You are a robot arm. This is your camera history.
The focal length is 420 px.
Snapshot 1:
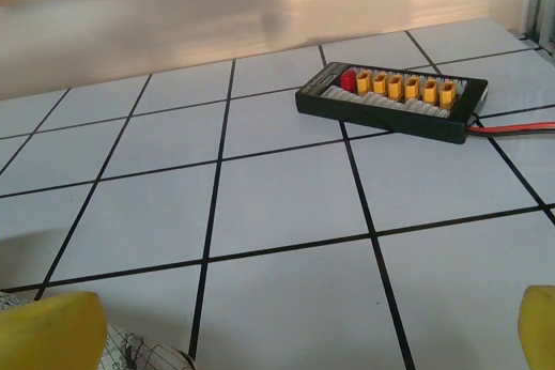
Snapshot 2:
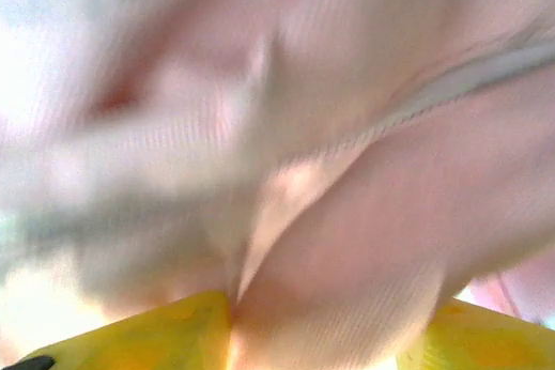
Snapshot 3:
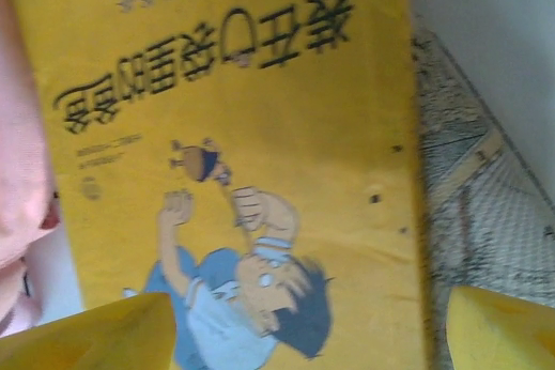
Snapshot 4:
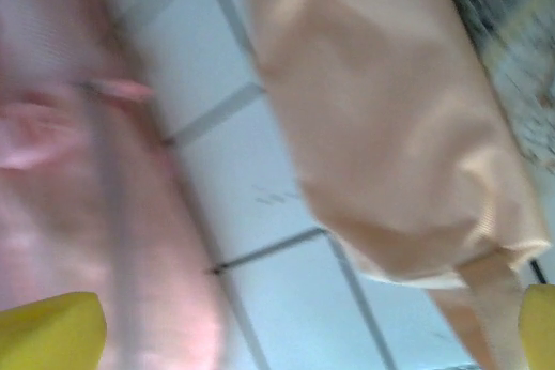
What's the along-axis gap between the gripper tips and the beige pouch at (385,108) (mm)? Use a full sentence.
The along-axis distance from the fingertips to the beige pouch at (385,108) works out to 134mm.
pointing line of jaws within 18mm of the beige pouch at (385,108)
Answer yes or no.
No.
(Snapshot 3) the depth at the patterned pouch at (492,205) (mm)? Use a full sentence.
Relative to the camera, the patterned pouch at (492,205) sits at a depth of 121mm.
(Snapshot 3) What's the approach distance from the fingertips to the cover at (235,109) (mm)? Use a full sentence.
The axial distance from the jaws to the cover at (235,109) is 55mm.
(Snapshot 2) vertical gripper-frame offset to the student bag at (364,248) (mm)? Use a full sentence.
On the wrist cam picture, the student bag at (364,248) is away from where the fingers aim, vertically, by 23mm up.
